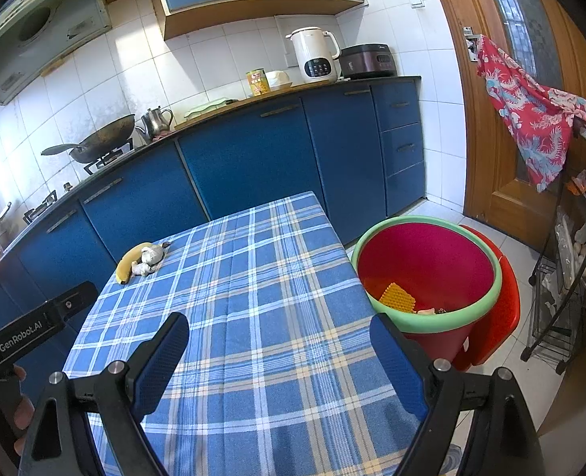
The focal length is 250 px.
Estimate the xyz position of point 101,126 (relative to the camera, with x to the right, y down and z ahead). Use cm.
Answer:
(-93.9, -57.2, 84.3)

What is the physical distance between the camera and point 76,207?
556mm

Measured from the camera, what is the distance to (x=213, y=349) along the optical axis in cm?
26.9

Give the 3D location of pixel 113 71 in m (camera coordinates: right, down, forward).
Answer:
(-0.866, -0.842, 0.750)

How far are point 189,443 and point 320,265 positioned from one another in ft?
0.950

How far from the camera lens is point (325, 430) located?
0.165 meters

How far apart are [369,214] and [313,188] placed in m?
0.389

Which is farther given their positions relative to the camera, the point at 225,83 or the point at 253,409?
the point at 225,83

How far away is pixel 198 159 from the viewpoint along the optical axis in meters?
0.721

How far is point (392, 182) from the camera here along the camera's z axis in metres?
1.205

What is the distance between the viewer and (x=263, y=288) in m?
0.343

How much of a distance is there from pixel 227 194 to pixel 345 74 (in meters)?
1.011

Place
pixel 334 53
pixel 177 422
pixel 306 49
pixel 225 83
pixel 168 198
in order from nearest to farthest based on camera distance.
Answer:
pixel 177 422
pixel 168 198
pixel 306 49
pixel 334 53
pixel 225 83

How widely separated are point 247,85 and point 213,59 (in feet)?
0.803

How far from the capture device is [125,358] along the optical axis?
0.275m

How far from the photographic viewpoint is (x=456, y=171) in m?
1.130

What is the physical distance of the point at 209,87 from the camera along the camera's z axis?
1.047 metres

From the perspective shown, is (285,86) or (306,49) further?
(285,86)

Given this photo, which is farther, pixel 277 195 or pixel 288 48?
pixel 288 48

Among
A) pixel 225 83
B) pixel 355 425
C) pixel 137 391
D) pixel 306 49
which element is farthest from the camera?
pixel 225 83

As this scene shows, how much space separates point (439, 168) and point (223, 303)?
4.625 ft

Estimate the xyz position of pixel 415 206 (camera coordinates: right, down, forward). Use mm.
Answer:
(755, -199, 1380)

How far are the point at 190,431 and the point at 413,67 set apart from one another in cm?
159.9
